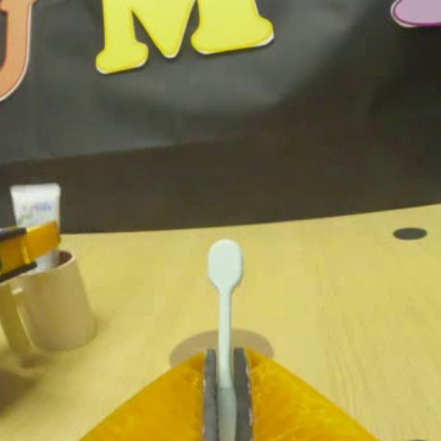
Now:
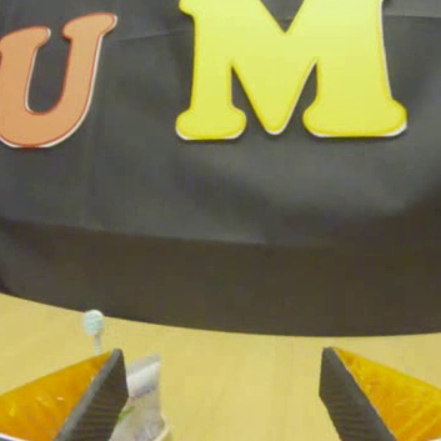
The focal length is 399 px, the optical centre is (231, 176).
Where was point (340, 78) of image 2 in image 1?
[217, 6]
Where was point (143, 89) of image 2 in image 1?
[68, 40]
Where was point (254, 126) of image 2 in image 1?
[154, 54]
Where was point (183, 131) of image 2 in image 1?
[101, 67]
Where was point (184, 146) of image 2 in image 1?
[104, 79]
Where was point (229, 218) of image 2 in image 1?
[144, 130]
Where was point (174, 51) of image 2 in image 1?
[88, 7]
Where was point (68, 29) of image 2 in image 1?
[3, 4]
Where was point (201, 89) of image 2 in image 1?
[111, 32]
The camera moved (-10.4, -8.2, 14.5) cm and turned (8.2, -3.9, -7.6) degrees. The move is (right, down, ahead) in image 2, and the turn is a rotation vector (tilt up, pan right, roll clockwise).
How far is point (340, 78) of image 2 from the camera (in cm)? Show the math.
Same point in image 1: (217, 6)
Lens distortion: too large to triangulate
Depth ≈ 56.4 cm
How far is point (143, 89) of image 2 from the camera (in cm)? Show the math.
Same point in image 1: (68, 40)
Lens distortion: too large to triangulate
Depth ≈ 67.1 cm
